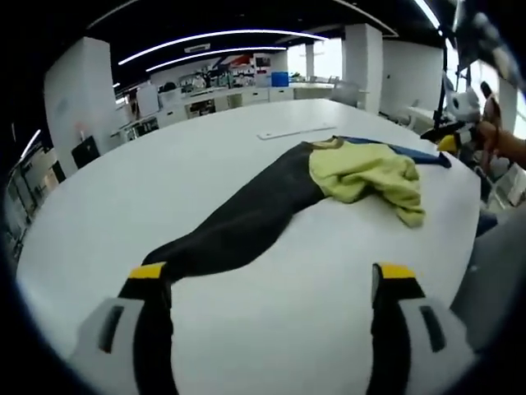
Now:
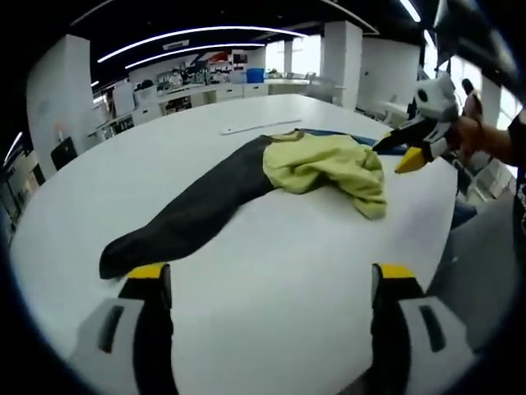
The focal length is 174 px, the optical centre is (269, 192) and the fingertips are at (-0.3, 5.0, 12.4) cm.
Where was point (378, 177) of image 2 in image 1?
[416, 187]
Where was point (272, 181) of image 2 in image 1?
[323, 190]
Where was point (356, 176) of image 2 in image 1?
[401, 187]
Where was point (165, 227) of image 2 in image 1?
[215, 235]
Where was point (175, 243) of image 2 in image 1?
[228, 252]
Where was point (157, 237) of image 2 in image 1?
[206, 246]
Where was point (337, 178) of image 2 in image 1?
[383, 188]
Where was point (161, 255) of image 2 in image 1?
[215, 265]
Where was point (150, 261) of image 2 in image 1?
[203, 271]
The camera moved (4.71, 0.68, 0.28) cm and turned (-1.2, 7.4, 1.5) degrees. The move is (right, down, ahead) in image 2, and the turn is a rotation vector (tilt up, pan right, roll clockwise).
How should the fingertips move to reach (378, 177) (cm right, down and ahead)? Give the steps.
Same point in image 1: (416, 187)
Lens distortion: too large to triangulate
Estimated depth ≈ 26.2 cm
Right of the camera ≈ 19.3 cm
Down from the camera ≈ -2.7 cm
From the fingertips = (right, down, depth) − fingertips = (19.3, -2.7, 26.2) − (-0.3, 5.0, 12.4) = (19.6, -7.7, 13.8) cm
Would closing now pinch that exact spot? no
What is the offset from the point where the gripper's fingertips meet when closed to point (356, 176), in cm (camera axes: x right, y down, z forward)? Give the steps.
Same point in image 1: (401, 187)
Lens distortion: too large to triangulate
Estimated depth ≈ 23.9 cm
Right of the camera ≈ 13.3 cm
Down from the camera ≈ -2.5 cm
From the fingertips = (right, down, depth) − fingertips = (13.3, -2.5, 23.9) − (-0.3, 5.0, 12.4) = (13.6, -7.5, 11.5) cm
Would closing now pinch that exact spot? no
